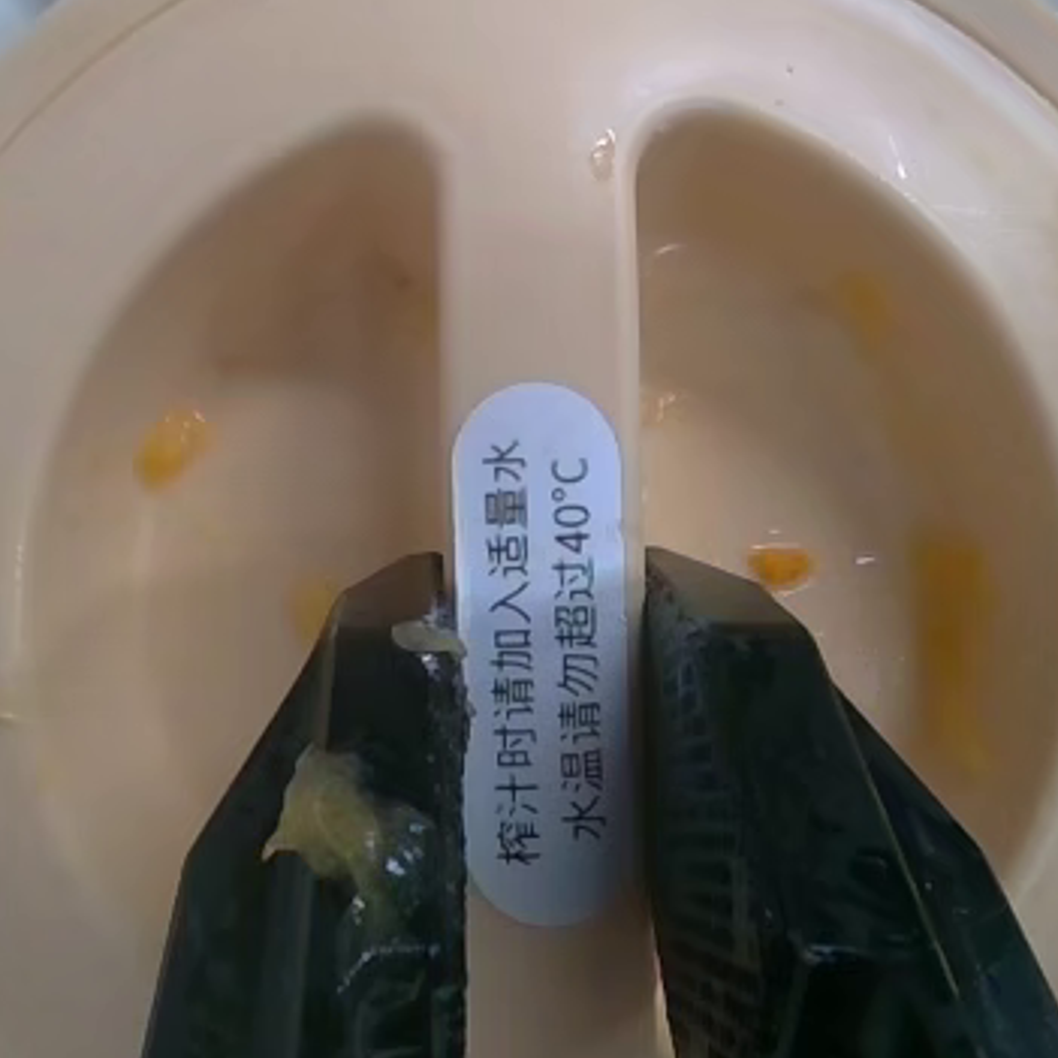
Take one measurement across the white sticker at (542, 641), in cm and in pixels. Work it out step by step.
Physical size: about 4.1 cm
Endpoints: (531, 383), (556, 925)
Size in pixels = sqrt((556 - 531)^2 + (925 - 383)^2) = 543 px
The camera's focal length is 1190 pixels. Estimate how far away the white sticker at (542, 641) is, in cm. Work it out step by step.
Distance = focal length * physical size / size in pixels = 1190 * 4.1 / 543 = 9.0 cm
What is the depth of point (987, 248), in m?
0.102
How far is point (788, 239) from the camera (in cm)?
11.0
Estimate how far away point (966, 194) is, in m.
0.103
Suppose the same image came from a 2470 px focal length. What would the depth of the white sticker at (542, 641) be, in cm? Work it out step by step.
Distance = focal length * physical size / size in pixels = 2470 * 4.1 / 543 = 18.7 cm
